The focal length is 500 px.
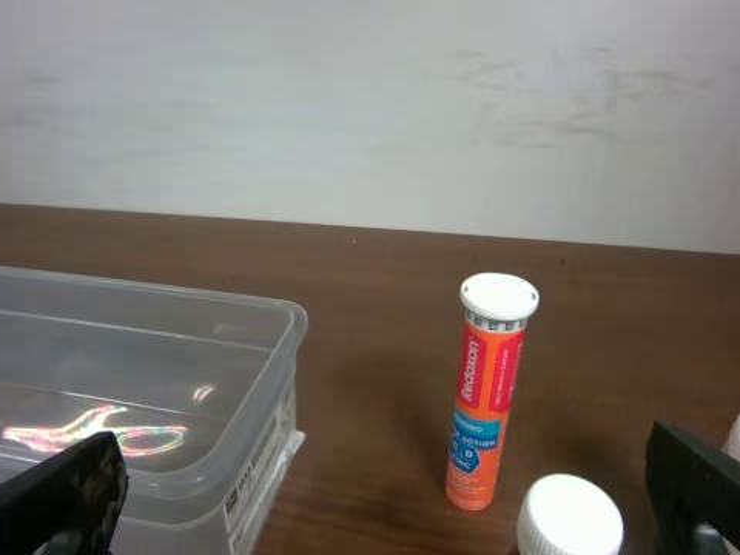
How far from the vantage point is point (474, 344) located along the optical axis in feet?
0.740

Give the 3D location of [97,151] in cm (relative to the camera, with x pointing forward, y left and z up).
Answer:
(63.6, 35.0, 16.2)

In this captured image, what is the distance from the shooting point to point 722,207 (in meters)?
0.543

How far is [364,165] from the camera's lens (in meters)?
0.588

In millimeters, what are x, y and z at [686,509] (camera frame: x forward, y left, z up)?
(76, -48, -35)

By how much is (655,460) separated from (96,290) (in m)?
0.311

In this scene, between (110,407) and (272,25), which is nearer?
(110,407)

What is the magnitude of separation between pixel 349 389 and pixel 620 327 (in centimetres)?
24.8

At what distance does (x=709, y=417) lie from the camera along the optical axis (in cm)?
34.6

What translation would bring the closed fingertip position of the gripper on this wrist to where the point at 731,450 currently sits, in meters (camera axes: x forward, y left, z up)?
(0.115, -0.153, -0.039)

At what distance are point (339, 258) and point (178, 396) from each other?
261 millimetres

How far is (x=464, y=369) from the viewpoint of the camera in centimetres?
23.8

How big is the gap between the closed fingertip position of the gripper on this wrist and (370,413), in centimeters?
25.7

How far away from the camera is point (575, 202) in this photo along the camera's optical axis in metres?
0.568

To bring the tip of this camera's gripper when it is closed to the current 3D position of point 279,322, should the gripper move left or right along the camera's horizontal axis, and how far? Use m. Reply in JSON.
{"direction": "left", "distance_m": 0.049}

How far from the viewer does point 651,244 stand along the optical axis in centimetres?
57.6

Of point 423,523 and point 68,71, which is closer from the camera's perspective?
point 423,523

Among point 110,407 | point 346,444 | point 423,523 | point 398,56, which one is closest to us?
point 423,523

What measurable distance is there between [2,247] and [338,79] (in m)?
0.432

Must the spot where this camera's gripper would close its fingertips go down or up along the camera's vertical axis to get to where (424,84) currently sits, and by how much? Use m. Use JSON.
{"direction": "up", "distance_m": 0.241}

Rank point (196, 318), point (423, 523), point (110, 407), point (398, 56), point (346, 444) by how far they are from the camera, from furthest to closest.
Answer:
point (398, 56), point (110, 407), point (346, 444), point (196, 318), point (423, 523)

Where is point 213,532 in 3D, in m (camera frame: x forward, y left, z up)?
(0.222, 0.070, -0.114)

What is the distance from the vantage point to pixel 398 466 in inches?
12.07

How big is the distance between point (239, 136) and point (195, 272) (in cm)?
18.0

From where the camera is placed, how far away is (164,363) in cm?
31.8

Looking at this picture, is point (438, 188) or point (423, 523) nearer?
point (423, 523)

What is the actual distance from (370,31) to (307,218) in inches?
8.98
